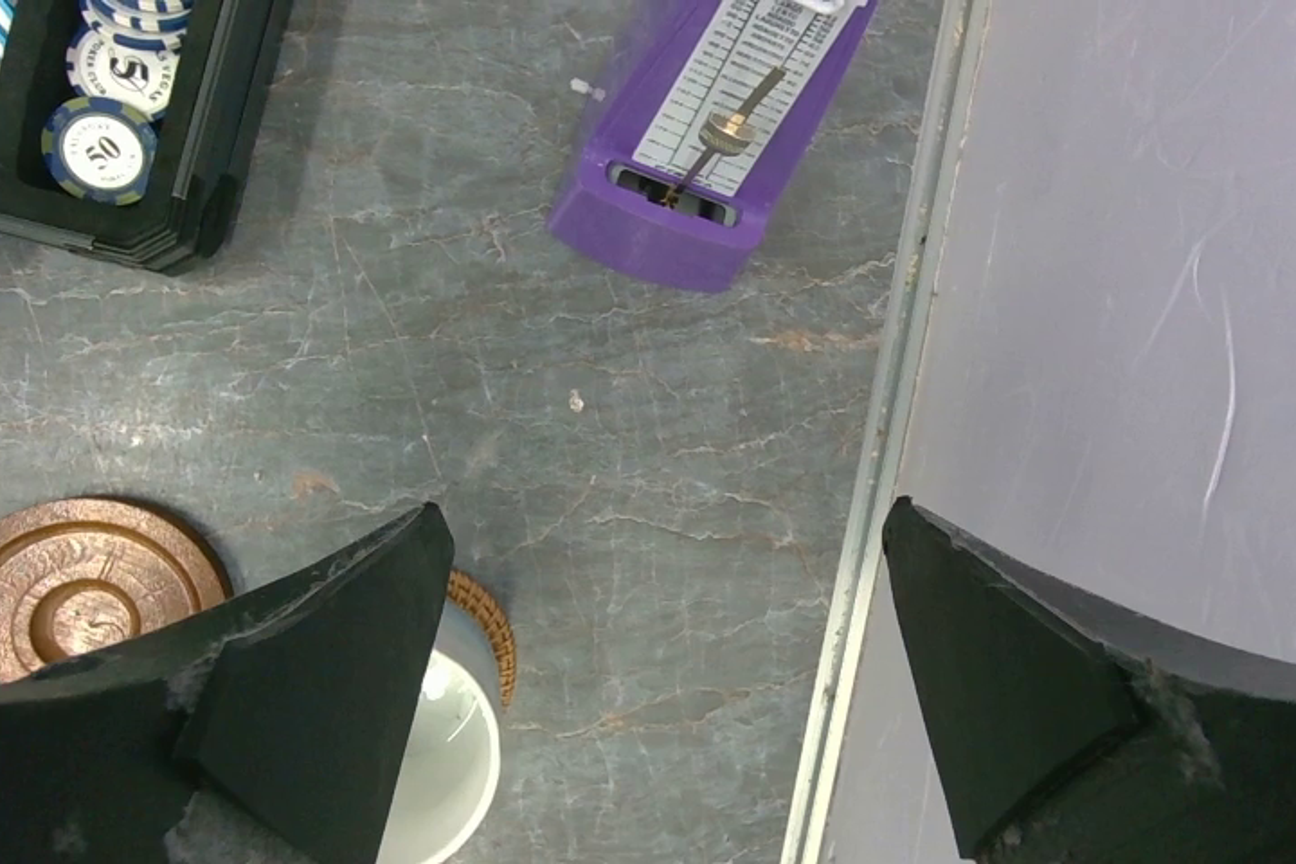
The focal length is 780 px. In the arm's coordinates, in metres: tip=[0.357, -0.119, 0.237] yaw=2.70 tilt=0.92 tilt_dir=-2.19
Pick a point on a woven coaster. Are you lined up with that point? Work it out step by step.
Woven coaster: at (468, 594)
Spot straight below the gripper: (562, 474)
Offset right in the picture ≈ -0.043 m
Offset up in the picture ≈ -0.055 m
Picture right, in the arm's axes = (cos(yaw), sin(yaw)) = (cos(2.70), sin(2.70)) = (-0.904, 0.427)
Picture up, in the arm's axes = (-sin(yaw), cos(yaw)) = (-0.427, -0.904)
Move = offset right * picture right + offset up * picture up = -0.043 * (-0.904, 0.427) + (-0.055) * (-0.427, -0.904) = (0.062, 0.031) m
New position = tip + move = (0.357, -0.119) + (0.062, 0.031) = (0.419, -0.088) m
Length of the move = sqrt(0.062^2 + 0.031^2) = 0.069 m
Lined up (within 0.02 m)? 0.069 >= 0.02, so no
